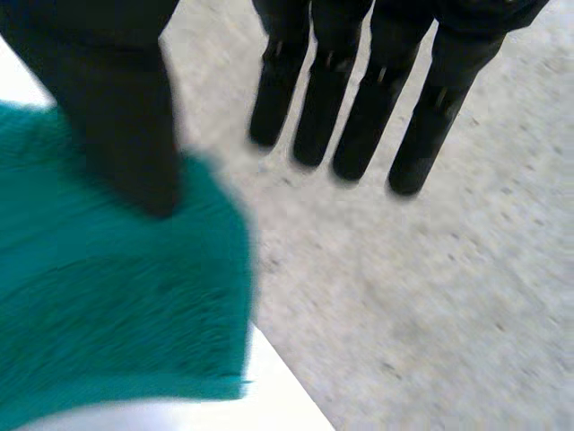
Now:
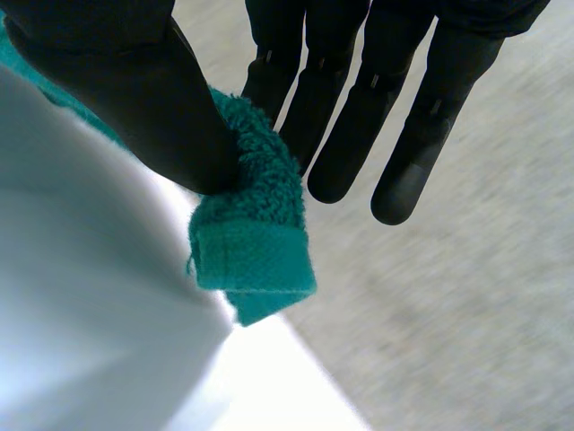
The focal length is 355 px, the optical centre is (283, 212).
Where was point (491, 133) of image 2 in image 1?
[507, 116]
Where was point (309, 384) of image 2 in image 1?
[294, 416]
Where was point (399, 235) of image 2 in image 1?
[404, 234]
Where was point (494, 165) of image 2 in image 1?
[512, 153]
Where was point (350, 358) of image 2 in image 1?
[343, 382]
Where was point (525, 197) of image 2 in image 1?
[548, 189]
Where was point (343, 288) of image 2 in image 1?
[336, 297]
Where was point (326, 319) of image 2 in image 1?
[315, 334]
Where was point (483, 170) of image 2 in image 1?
[500, 158]
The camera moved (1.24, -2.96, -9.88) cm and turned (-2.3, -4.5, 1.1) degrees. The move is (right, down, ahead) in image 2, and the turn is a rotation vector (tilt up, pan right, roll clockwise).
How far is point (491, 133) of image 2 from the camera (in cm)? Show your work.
Same point in image 1: (507, 116)
Lens distortion: small
Corrected for the turn = (507, 116) rotated by (2.3, 4.5, -1.1) degrees = (549, 90)
Parallax in x = 549 - 491 = 58 px
Pixels from centre = 549 - 283 = 266 px
Depth = (focal length * move right - pixels from centre * move ahead) / parallax = (355 * 1.24 - 266 * (-9.88)) / 58 = (440.2 - (-2628.08)) / 58 = 3068.28 / 58 = 52.9 cm
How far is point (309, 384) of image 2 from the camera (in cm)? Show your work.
Same point in image 1: (294, 416)
Lens distortion: small
Corrected for the turn = (294, 416) rotated by (2.3, 4.5, -1.1) degrees = (325, 398)
Parallax in x = 325 - 309 = 16 px
Pixels from centre = 325 - 283 = 42 px
Depth = (focal length * move right - pixels from centre * move ahead) / parallax = (355 * 1.24 - 42 * (-9.88)) / 16 = (440.2 - (-414.96)) / 16 = 855.16 / 16 = 53.4 cm
